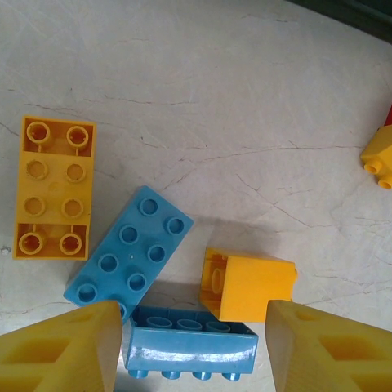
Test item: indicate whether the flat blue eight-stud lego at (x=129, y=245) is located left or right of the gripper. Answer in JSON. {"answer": "left"}
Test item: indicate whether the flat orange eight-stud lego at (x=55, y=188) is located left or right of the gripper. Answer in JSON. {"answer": "left"}
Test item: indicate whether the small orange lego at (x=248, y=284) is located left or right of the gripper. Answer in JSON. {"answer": "right"}
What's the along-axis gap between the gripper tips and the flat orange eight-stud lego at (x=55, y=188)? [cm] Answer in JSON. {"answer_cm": 6.2}
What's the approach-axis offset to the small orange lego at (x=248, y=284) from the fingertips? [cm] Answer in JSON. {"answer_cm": 5.4}
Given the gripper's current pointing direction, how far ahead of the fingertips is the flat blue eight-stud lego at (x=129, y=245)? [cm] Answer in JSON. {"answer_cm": 5.9}
